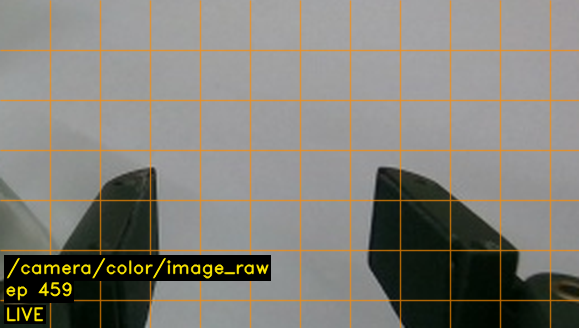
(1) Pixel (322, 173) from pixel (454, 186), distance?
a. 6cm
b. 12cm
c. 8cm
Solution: a. 6cm
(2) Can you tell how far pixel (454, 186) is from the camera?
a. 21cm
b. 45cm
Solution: a. 21cm
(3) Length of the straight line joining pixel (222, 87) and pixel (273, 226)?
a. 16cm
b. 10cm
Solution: b. 10cm
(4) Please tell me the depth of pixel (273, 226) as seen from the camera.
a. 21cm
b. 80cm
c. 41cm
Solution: a. 21cm
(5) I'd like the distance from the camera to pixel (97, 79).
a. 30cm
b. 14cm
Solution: a. 30cm
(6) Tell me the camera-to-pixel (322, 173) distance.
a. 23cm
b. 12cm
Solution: a. 23cm
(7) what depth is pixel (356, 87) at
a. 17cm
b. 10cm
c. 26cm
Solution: c. 26cm
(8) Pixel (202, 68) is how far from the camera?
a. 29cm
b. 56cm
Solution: a. 29cm
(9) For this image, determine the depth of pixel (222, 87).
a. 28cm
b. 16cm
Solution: a. 28cm
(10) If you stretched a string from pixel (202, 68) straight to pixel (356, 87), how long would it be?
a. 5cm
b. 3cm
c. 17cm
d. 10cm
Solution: d. 10cm
